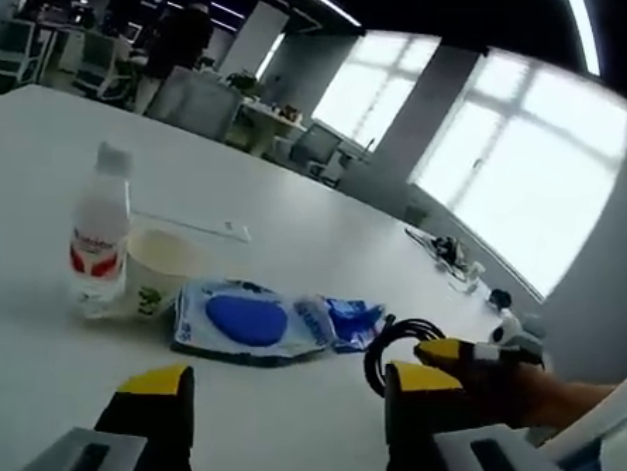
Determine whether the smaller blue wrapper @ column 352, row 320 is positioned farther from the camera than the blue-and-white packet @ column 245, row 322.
Yes
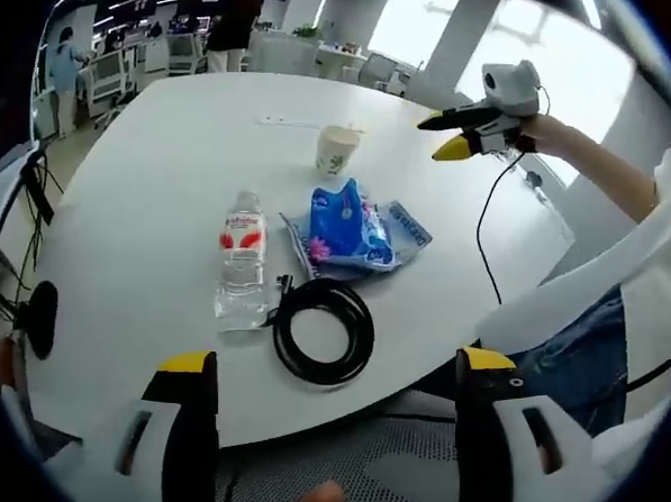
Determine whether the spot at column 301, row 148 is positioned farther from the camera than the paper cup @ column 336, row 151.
Yes
